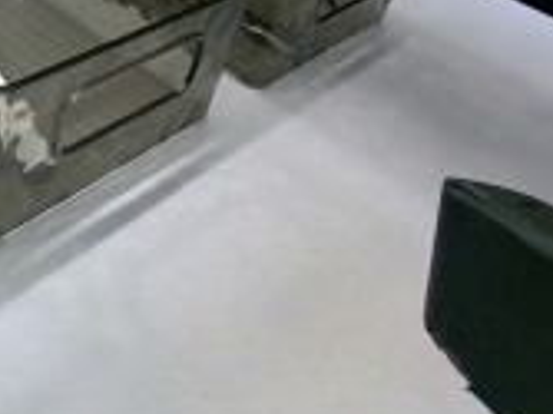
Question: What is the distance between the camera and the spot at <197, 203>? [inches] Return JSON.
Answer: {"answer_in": 12.3}

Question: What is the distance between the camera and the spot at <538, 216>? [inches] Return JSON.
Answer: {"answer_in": 3.6}

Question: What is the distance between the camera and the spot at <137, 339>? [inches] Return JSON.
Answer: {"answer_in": 10.0}

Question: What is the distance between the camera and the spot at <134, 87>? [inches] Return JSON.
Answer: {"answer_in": 14.0}

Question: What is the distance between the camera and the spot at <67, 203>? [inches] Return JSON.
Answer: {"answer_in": 11.3}

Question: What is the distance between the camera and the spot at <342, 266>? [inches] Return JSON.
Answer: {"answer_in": 12.4}

